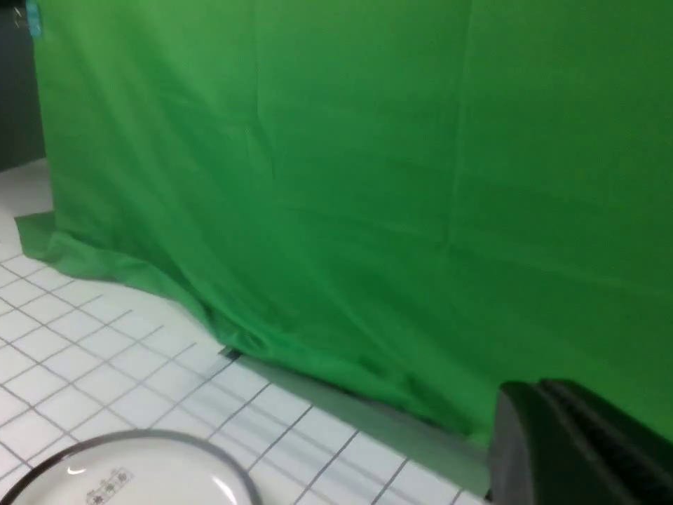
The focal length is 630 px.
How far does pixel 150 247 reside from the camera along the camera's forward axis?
0.705 meters

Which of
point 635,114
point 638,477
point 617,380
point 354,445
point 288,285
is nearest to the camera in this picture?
point 638,477

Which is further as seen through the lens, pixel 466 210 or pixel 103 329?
pixel 103 329

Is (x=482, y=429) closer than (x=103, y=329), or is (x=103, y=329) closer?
(x=482, y=429)

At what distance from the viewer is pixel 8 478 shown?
47.4 cm

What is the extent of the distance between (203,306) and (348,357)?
17.3cm

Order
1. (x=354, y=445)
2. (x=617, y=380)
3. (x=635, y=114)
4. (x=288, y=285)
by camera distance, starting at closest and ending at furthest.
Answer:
(x=635, y=114) → (x=617, y=380) → (x=354, y=445) → (x=288, y=285)

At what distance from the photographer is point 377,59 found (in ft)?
1.564

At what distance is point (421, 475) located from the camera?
1.683 ft

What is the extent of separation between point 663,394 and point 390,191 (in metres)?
0.245

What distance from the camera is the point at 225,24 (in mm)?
545

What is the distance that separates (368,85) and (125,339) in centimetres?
34.8

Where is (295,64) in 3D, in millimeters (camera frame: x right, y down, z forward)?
(-33, -152, 518)

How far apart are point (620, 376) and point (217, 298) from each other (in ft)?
1.253

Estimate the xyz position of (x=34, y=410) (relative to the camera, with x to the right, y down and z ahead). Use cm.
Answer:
(-26.0, 13.6, 53.6)

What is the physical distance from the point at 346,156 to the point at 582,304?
0.212 metres

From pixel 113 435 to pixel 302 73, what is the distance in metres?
0.326

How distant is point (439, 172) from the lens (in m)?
0.485

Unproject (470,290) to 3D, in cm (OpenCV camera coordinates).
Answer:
(10.6, 3.0, 50.9)

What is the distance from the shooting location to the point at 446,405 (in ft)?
1.812

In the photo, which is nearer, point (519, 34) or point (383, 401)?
point (519, 34)

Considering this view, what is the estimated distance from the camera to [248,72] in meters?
0.548

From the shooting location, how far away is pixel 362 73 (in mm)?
488
